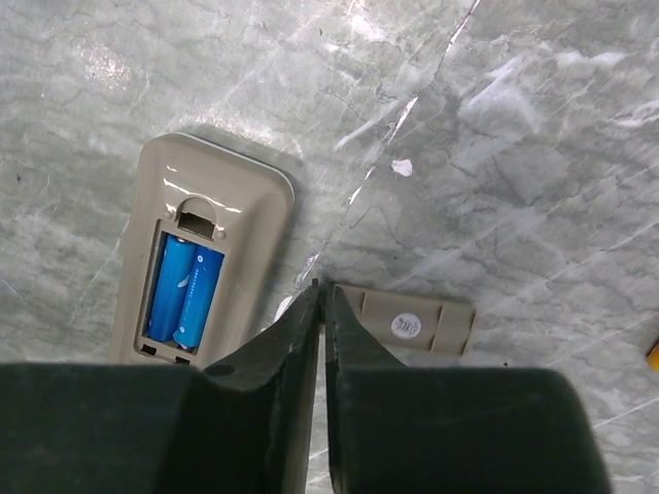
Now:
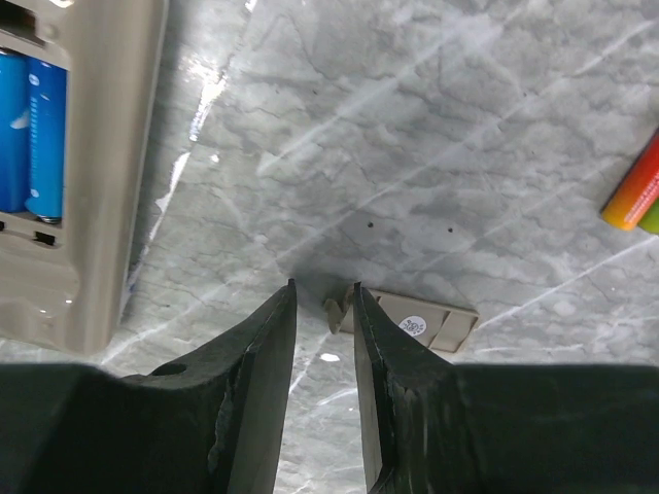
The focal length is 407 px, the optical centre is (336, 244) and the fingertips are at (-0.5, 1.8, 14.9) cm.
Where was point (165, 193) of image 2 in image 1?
[269, 324]
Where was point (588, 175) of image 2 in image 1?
[630, 325]
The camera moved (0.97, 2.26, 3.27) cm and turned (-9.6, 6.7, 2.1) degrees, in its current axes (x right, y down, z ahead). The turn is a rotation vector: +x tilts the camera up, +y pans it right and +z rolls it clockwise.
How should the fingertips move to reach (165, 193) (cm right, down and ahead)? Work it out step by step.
Match in image 1: (269, 324)
Lens distortion: small
With the camera's turn undone = (269, 324) rotated by (9.6, -6.7, -2.1) degrees = (222, 259)
Shift in y = 259 - 193 = 66 px
Pixels from centre = 259 - 244 = 15 px
Depth = (focal length · move down - pixels from centre · move ahead) / shift = (407 · 2.26 - 15 · 3.27) / 66 = (919.82 - 49.05) / 66 = 870.77 / 66 = 13.2 cm
Right of the camera = (x - centre x) · depth / focal length = (165 - 336) · 13.2 / 407 = -5.5 cm
Down from the camera = (y - centre y) · depth / focal length = (193 - 244) · 13.2 / 407 = -1.7 cm
Offset = (right, down, depth) - fingertips = (-5.5, -1.7, 13.2) - (-0.5, 1.8, 14.9) = (-5.0, -3.5, -1.7) cm
Is that point where the fingertips would close? no
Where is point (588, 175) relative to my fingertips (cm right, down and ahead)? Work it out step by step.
Match in image 1: (630, 325)
Lens distortion: small
With the camera's turn undone = (630, 325) rotated by (9.6, -6.7, -2.1) degrees = (560, 243)
Shift in y = 243 - 175 = 68 px
Pixels from centre = 243 - 244 = -1 px
Depth = (focal length · move down - pixels from centre · move ahead) / shift = (407 · 2.26 - (-1) · 3.27) / 68 = (919.82 - (-3.27)) / 68 = 923.09 / 68 = 13.6 cm
Right of the camera = (x - centre x) · depth / focal length = (588 - 336) · 13.6 / 407 = 8.4 cm
Down from the camera = (y - centre y) · depth / focal length = (175 - 244) · 13.6 / 407 = -2.3 cm
Offset = (right, down, depth) - fingertips = (8.4, -2.3, 13.6) - (-0.5, 1.8, 14.9) = (8.9, -4.1, -1.3) cm
Is that point where the fingertips would close? no
